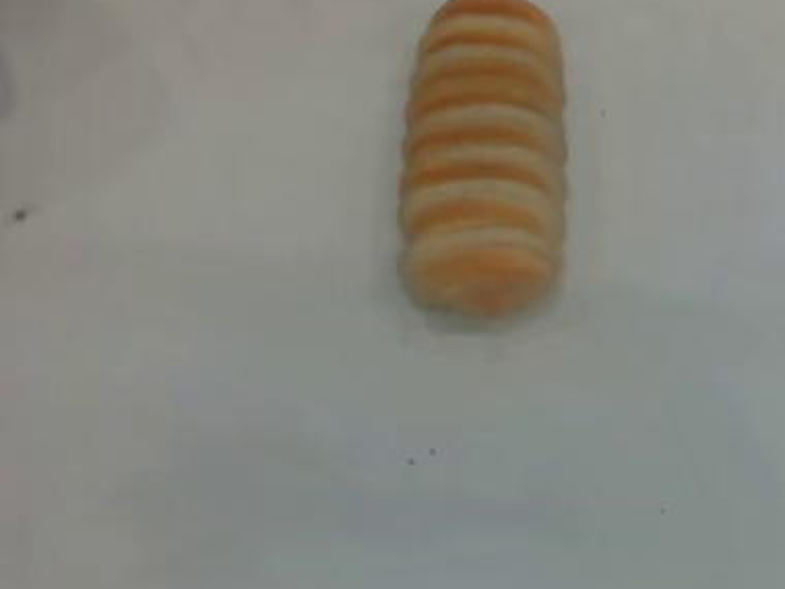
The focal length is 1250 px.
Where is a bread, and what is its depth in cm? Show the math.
Position in the image: (484, 143)
Opposite edges: (405, 156), (564, 156)
Size in the image = 564 - 405 = 159 px
Actual size: about 6.2 cm
Depth = focal length * actual size / size in the image = 1250 * 6.2 / 159 = 48.7 cm
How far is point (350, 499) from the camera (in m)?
0.460
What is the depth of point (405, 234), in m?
0.480
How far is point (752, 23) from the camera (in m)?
0.567
